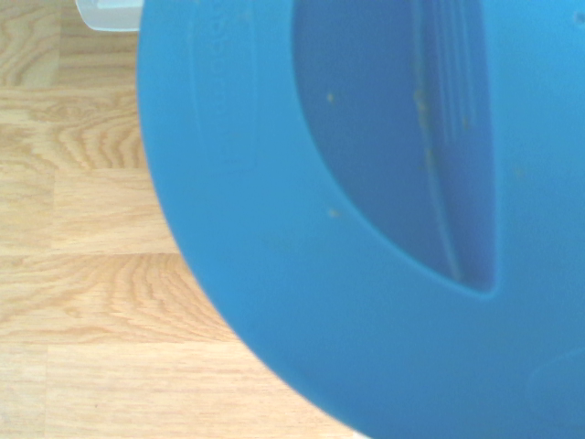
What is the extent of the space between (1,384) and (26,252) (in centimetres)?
7.4

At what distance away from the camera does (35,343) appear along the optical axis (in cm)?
31.4

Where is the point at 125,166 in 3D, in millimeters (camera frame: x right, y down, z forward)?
(-99, -28, 328)

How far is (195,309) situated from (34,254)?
0.097 meters

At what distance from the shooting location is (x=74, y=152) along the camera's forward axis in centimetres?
32.8

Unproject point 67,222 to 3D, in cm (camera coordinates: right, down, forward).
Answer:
(-13.1, 0.5, 32.3)

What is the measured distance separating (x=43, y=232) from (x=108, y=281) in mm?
47

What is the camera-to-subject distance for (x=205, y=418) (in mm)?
311

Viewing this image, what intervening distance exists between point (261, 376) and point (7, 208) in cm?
17.6

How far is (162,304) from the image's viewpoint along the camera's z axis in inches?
12.54

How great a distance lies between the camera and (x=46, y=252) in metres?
0.321

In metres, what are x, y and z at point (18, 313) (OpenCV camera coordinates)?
(-0.155, 0.056, 0.316)

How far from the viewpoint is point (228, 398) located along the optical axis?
313 millimetres

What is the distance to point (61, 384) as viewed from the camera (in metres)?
0.312

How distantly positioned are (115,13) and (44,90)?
7.7 cm

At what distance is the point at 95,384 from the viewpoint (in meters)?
0.312

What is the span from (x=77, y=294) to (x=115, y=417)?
0.235 ft

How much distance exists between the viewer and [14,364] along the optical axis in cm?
31.3
